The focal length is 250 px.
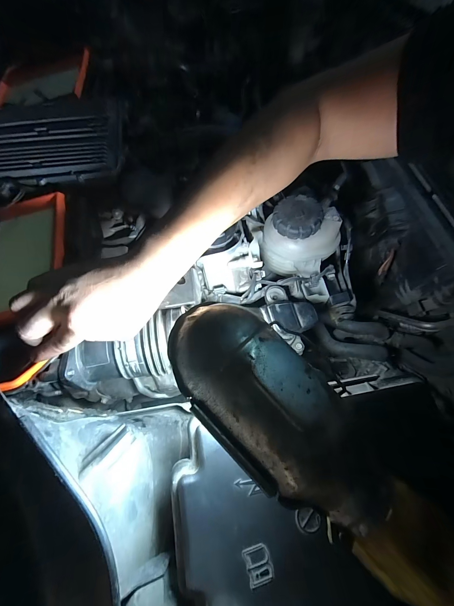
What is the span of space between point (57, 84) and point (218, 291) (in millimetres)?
578

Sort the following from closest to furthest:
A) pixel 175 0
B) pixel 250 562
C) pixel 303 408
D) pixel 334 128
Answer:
pixel 303 408 < pixel 250 562 < pixel 334 128 < pixel 175 0

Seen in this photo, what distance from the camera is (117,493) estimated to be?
0.197 metres

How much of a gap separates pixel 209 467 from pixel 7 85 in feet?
2.510

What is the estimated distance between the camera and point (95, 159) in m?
0.350

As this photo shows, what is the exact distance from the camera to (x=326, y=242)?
0.370m

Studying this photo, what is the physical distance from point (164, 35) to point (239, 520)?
93.1cm

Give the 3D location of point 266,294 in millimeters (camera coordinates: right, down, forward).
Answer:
(56, -12, 361)

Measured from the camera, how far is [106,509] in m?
0.188

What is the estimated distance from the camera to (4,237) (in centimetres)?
32.7

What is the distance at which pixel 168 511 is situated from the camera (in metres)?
0.231

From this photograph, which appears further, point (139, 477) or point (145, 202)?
point (145, 202)

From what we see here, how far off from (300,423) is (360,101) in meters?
0.277

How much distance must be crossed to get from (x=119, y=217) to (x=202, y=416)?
35.8 centimetres

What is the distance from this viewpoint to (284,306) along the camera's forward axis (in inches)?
13.26

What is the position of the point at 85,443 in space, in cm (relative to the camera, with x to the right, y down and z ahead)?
(-11.9, 11.8, 21.3)

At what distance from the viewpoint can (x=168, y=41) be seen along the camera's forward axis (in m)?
0.621

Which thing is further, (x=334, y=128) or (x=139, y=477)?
(x=334, y=128)

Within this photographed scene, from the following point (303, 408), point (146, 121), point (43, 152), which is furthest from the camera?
point (146, 121)

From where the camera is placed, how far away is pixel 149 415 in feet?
0.995

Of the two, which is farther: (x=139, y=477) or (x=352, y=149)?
(x=352, y=149)

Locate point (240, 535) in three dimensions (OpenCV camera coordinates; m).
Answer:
(0.010, 0.166, 0.180)

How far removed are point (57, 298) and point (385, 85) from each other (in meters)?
0.332
